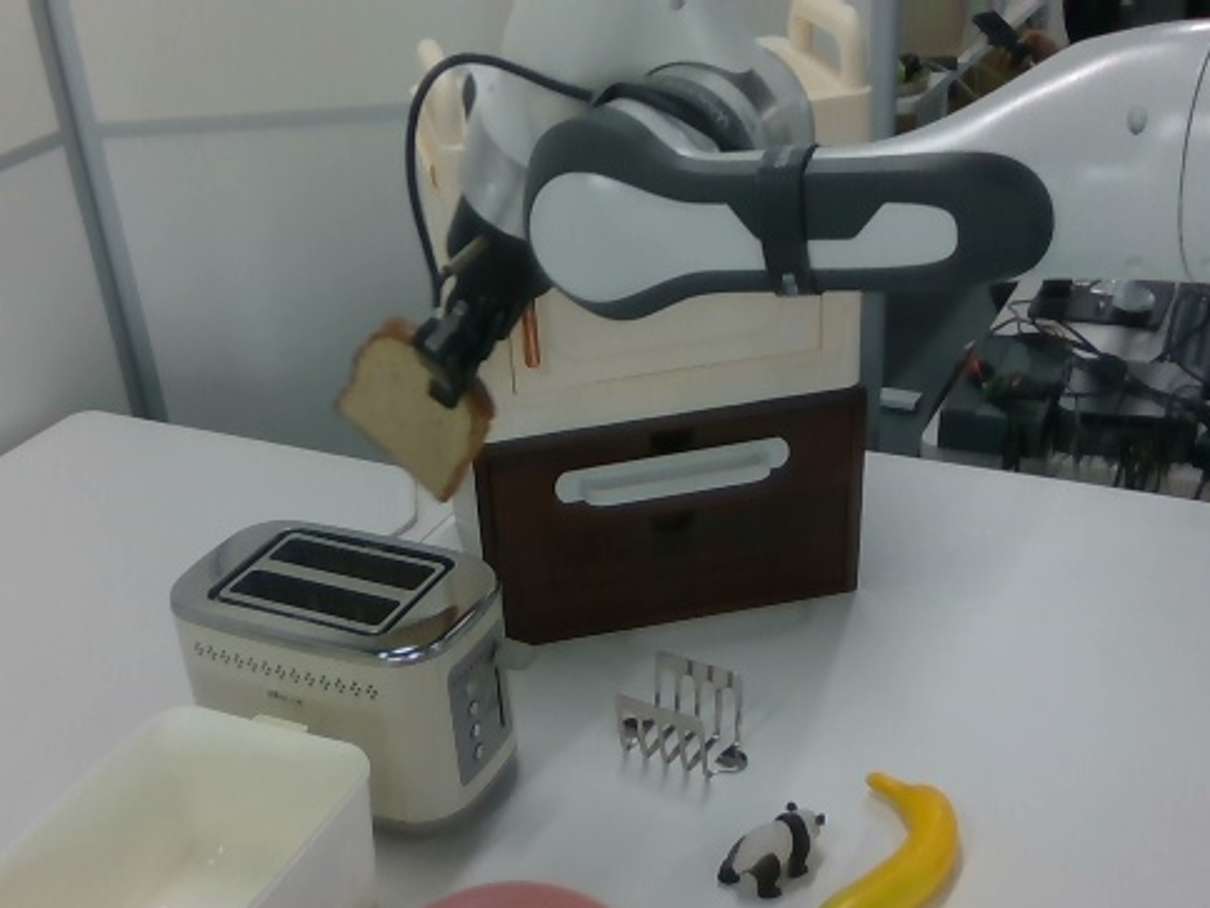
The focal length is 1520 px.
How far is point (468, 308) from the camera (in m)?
0.951
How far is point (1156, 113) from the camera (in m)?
0.633
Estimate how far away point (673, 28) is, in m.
0.777
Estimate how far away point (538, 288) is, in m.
0.939
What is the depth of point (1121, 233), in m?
0.657
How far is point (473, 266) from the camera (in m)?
0.927
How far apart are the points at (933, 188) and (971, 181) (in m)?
0.016
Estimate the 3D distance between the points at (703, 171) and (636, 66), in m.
0.119
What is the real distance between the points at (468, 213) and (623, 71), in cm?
14.8
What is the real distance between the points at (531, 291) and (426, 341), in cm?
7.3
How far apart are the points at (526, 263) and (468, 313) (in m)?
0.053
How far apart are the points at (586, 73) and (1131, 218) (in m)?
0.292
